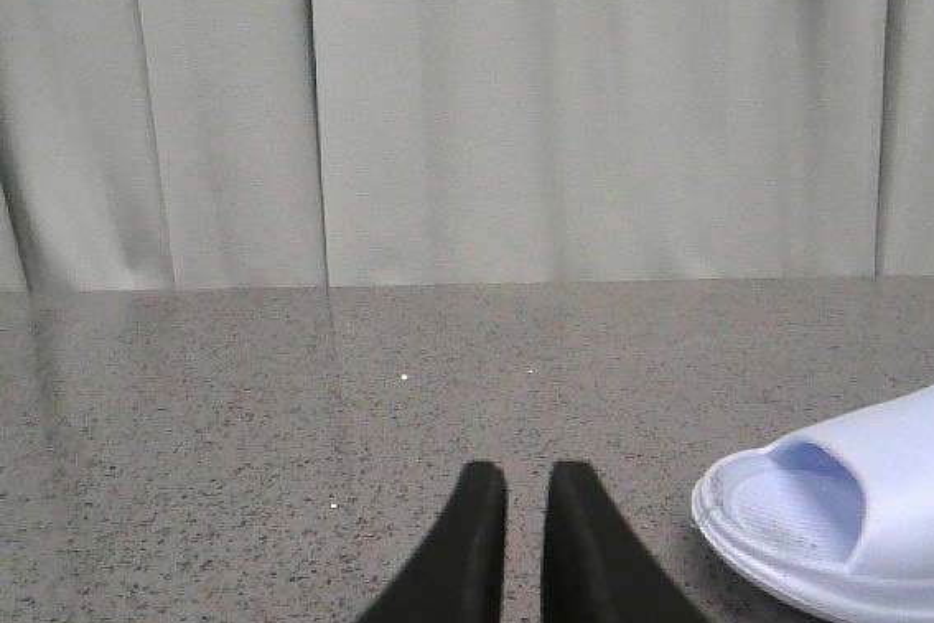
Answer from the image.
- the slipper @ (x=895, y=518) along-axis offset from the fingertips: 110 millimetres
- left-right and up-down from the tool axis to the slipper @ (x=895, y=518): Right 113 millimetres; down 81 millimetres
